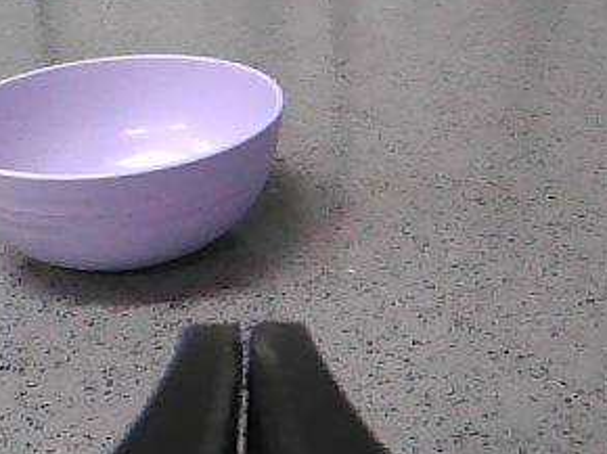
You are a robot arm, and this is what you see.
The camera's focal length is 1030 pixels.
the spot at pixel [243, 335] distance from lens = 13.4 inches
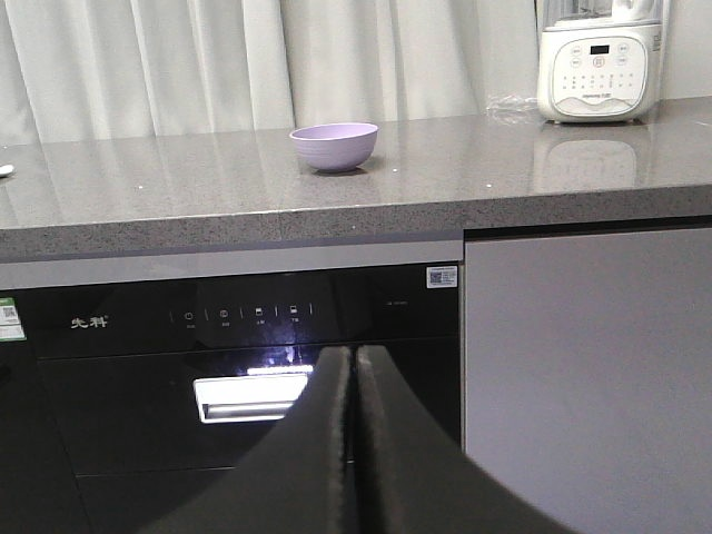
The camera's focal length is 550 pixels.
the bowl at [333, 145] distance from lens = 30.3 inches
